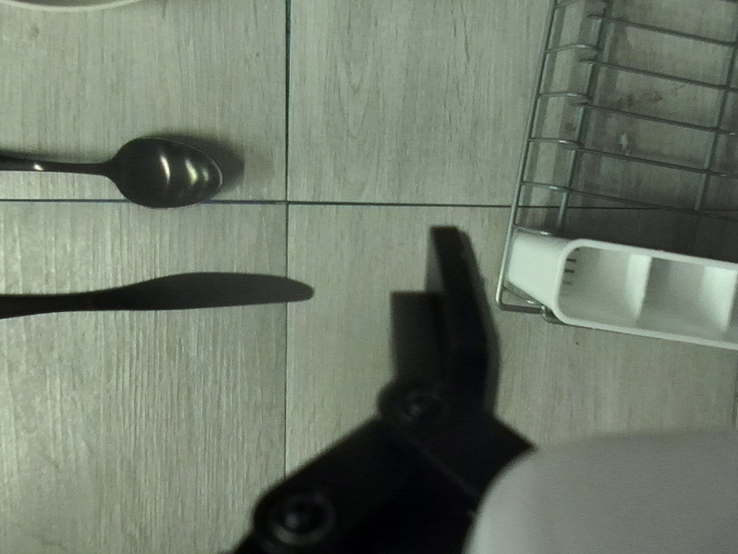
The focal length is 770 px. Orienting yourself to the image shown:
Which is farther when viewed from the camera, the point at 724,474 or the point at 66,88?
the point at 66,88

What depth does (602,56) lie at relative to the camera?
1.567 ft

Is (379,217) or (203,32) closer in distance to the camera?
(203,32)

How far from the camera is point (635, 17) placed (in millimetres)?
477

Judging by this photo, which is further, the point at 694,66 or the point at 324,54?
the point at 694,66

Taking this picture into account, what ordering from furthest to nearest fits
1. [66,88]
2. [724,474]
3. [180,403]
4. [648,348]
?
[648,348] > [180,403] > [66,88] > [724,474]

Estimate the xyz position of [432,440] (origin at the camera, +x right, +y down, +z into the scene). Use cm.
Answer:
(0.8, 2.1, 10.2)

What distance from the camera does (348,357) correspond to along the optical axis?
0.49 meters

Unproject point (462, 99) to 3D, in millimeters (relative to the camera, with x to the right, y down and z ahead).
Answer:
(57, -109, 472)

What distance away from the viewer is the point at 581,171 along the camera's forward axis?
488mm

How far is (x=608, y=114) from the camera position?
19.04 inches

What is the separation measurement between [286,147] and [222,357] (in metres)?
0.13

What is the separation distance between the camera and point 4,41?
43.1cm

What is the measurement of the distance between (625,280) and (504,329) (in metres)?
0.11

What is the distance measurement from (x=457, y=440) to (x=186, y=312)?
39.0cm

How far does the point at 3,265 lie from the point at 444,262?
391mm

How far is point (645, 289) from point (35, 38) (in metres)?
0.36

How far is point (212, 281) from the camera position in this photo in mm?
471

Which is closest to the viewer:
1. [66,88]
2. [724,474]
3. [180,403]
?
[724,474]

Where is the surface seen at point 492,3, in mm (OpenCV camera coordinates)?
(75, -165, 464)

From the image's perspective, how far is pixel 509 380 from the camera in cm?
50.9

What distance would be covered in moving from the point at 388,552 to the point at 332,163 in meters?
0.38

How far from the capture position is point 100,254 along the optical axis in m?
0.46
